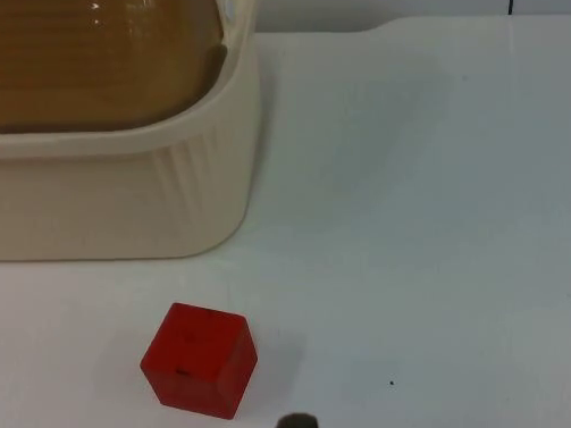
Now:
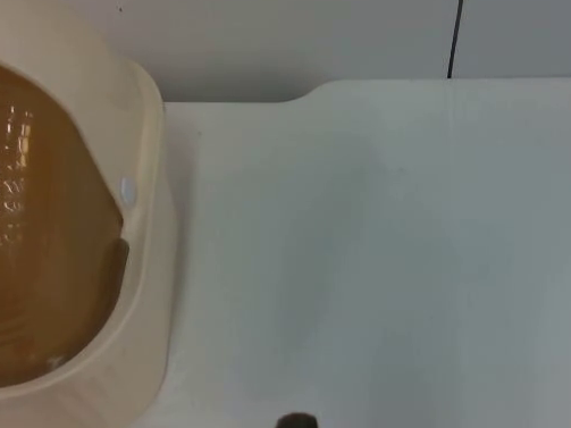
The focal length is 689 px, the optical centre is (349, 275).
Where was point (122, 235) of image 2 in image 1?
[222, 42]
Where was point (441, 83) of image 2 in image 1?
[502, 18]
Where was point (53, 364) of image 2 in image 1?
[160, 118]
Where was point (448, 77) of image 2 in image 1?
[509, 14]
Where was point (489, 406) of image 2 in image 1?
[546, 246]
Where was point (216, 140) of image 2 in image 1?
[298, 58]
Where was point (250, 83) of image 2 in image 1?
[329, 21]
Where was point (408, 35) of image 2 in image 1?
out of view
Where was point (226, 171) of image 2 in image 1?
[305, 79]
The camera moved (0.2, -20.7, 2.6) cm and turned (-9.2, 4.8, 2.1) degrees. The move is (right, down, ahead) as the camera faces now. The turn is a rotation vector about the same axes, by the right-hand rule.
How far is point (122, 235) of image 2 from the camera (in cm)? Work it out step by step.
Same point in image 1: (222, 42)
Lens distortion: small
With the camera's turn undone = (222, 42) rotated by (9.2, -4.8, -2.1) degrees = (138, -90)
Disparity in y = -90 - 235 = -325 px
Pixels from centre = -90 - 275 = -365 px
Depth = (focal length · move down - pixels from centre · move ahead) / disparity = (689 · (-20.7) - (-365) · 2.6) / (-325) = (-14262.3 - (-949)) / (-325) = -13313.3 / (-325) = 41.0 cm
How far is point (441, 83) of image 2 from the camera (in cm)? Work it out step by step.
Same point in image 1: (502, 18)
Lens distortion: small
With the camera's turn undone = (502, 18) rotated by (9.2, -4.8, -2.1) degrees = (440, -117)
Disparity in y = -117 - 83 = -200 px
Pixels from centre = -117 - 275 = -392 px
Depth = (focal length · move down - pixels from centre · move ahead) / disparity = (689 · (-20.7) - (-392) · 2.6) / (-200) = (-14262.3 - (-1019.2)) / (-200) = -13243.1 / (-200) = 66.2 cm
